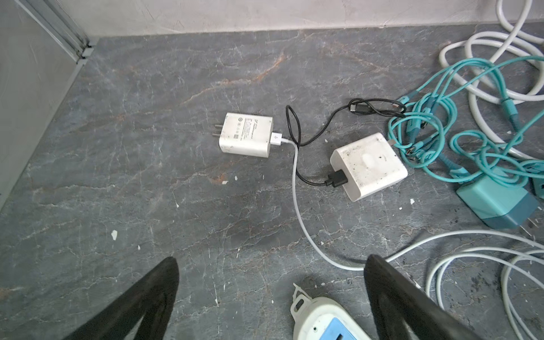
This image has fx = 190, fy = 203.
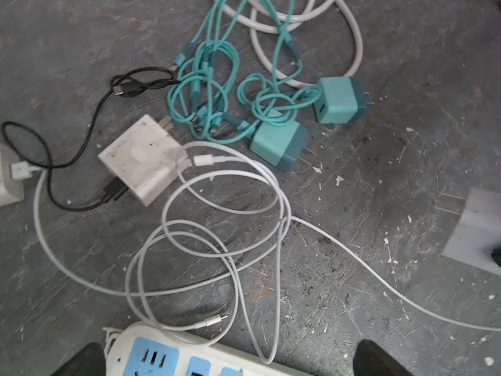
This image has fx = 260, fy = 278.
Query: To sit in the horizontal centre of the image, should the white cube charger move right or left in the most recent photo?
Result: right
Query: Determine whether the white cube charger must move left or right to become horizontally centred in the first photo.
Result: left
